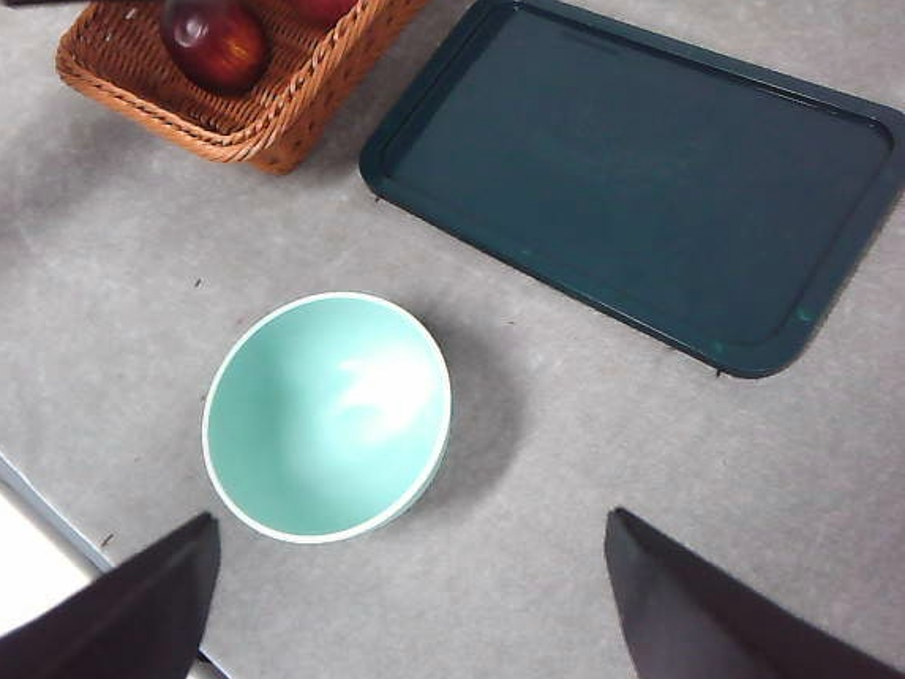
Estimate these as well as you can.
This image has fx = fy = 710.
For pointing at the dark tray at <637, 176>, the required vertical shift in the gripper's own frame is up.
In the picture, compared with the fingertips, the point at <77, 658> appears lower.
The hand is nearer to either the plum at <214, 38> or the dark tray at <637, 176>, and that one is the dark tray.
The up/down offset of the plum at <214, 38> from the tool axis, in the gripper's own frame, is 9.9 cm up.
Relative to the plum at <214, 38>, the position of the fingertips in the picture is lower.
